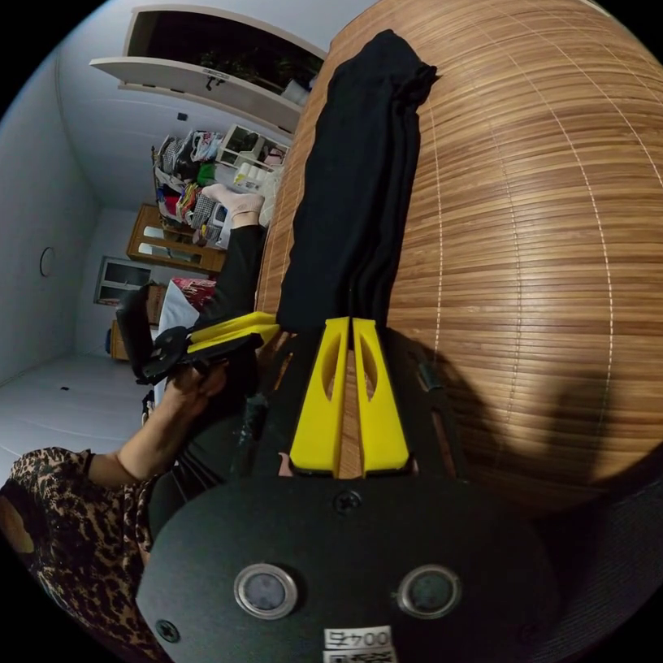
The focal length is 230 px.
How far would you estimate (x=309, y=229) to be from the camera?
0.286 m

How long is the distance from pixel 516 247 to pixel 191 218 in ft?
8.743

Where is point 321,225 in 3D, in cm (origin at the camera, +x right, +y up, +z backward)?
(-1.4, 13.0, -26.4)

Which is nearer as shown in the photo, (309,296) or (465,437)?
(465,437)

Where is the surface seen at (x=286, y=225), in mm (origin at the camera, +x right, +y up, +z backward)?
(-87, 196, -395)

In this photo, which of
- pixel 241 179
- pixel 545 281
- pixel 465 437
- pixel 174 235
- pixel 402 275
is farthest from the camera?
pixel 174 235

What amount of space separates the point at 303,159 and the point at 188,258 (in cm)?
409.1

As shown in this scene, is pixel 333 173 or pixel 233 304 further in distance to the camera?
pixel 233 304

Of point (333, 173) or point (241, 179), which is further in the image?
point (241, 179)

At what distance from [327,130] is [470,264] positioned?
0.357 m

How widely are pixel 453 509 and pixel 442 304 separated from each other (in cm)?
13.9

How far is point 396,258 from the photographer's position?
18.7cm

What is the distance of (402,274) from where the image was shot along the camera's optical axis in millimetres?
184

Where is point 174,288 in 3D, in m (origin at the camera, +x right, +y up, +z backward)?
(-0.974, 0.263, -1.211)

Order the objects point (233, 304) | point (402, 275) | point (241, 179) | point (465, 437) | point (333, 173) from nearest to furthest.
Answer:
point (465, 437), point (402, 275), point (333, 173), point (233, 304), point (241, 179)

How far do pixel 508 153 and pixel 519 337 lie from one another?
13.9cm

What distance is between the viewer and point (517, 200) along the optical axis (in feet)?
0.344

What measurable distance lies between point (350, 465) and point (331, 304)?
6.57 inches

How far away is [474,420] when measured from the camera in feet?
0.407

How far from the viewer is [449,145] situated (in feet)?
0.478

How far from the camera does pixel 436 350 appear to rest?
0.153m

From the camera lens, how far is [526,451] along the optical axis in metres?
0.093

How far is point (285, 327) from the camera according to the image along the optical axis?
0.308 meters
